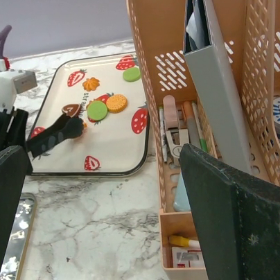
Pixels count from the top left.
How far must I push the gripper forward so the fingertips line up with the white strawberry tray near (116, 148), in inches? 8.3 inches
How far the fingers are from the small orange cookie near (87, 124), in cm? 44.4 centimeters
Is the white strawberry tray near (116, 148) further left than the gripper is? no
